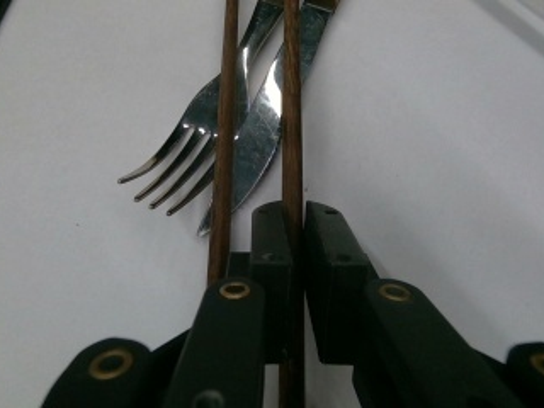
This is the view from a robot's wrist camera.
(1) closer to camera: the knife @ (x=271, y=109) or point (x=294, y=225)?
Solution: point (x=294, y=225)
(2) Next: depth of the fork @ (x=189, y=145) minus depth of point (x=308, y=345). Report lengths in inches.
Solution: 1.6
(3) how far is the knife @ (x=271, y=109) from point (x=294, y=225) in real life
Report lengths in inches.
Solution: 2.2
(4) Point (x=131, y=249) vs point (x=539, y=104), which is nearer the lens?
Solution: point (x=131, y=249)
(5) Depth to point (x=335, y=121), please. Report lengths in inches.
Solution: 5.4
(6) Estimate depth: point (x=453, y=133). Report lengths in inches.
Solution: 5.4
